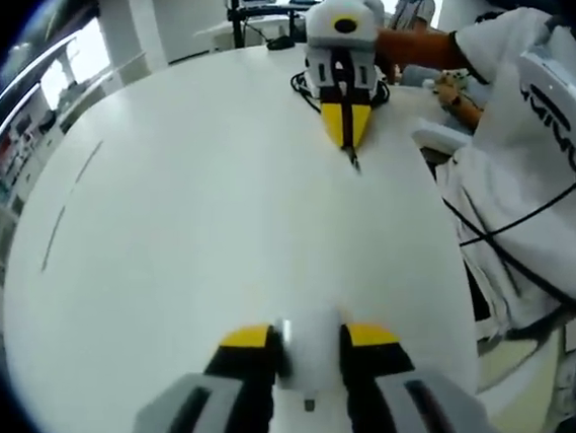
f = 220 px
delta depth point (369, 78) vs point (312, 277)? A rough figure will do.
around 43 mm
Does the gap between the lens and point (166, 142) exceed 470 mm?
no
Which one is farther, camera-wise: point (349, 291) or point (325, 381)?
point (349, 291)
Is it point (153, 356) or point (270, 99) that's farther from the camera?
point (270, 99)
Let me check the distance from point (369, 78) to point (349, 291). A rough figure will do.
around 222 mm
